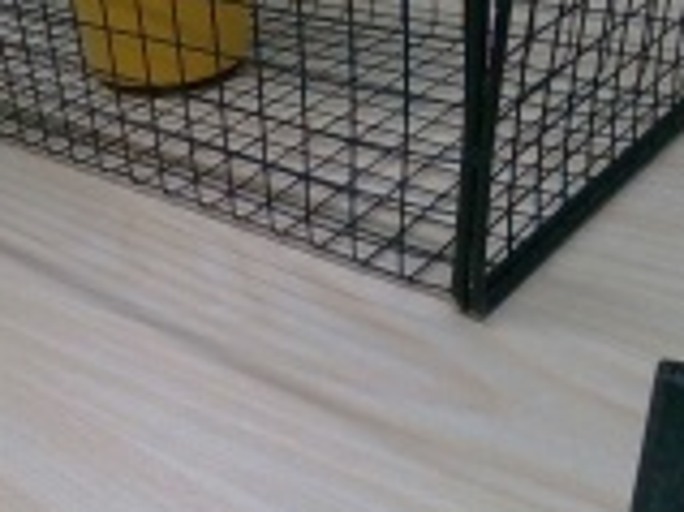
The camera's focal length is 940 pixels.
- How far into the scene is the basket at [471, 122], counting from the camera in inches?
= 7.6
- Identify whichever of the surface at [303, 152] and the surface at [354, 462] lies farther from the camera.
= surface at [303, 152]
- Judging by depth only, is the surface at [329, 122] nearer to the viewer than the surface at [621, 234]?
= Nope
